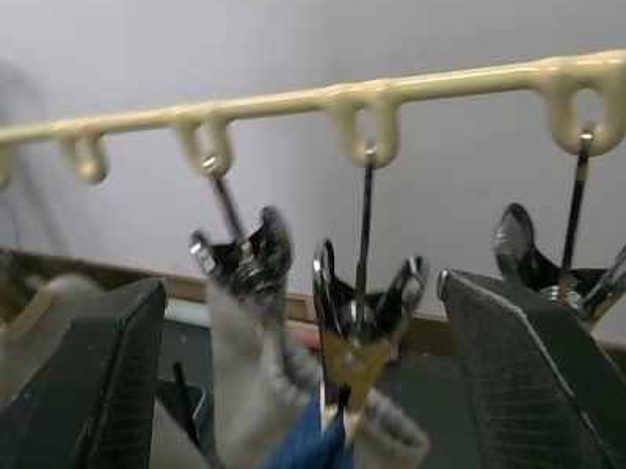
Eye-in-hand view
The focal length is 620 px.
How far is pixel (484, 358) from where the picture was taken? Somewhere near 92 mm.
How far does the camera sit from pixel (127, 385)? That's 76 mm.
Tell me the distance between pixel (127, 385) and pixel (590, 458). I get 53 mm.
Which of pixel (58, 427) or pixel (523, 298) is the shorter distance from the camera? Pixel (58, 427) is the nearer one.
